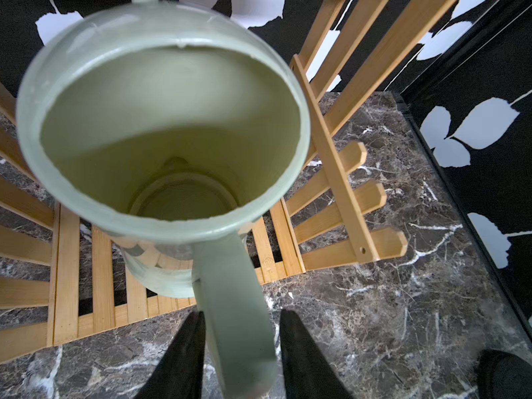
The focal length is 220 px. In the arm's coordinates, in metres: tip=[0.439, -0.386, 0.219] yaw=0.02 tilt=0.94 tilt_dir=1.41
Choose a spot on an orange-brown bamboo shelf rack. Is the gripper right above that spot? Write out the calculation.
Orange-brown bamboo shelf rack: at (375, 248)
Where the gripper would land: (242, 319)
Gap right in the image: about 0.121 m
Gap up in the image: about 0.044 m
Image right, in the arm's axes = (cos(yaw), sin(yaw)) = (cos(0.02), sin(0.02)) = (1.000, 0.020)
Image up, in the arm's axes = (-sin(yaw), cos(yaw)) = (-0.020, 1.000)
Move = gap right * image right + gap up * image up = 0.121 * (1.000, 0.020) + 0.044 * (-0.020, 1.000) = (0.120, 0.046) m
New position = tip + move = (0.439, -0.386) + (0.120, 0.046) = (0.559, -0.340) m
Distance to move = sqrt(0.120^2 + 0.046^2) = 0.129 m
Lined up (within 0.02 m)? 0.129 >= 0.02, so no
